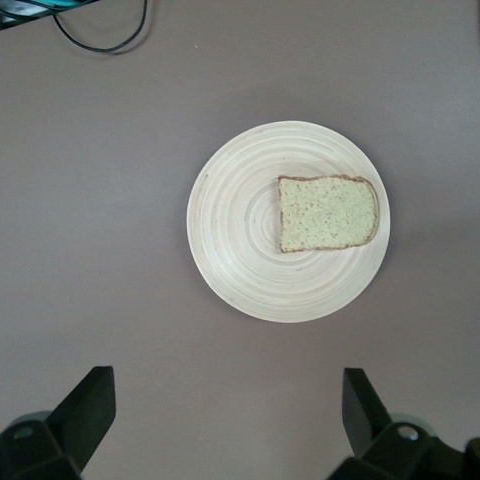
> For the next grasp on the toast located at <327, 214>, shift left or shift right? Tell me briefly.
Should be right.
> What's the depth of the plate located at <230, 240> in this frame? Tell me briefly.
23.6 inches.
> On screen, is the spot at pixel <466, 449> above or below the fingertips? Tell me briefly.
The spot at pixel <466, 449> appears below the fingertips in the shot.
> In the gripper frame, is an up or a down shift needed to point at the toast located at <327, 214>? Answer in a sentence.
It's up in the gripper's frame.
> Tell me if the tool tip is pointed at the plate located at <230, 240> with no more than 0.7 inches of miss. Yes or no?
No
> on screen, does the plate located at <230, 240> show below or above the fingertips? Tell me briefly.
The plate located at <230, 240> appears above the fingertips in the 2D image.
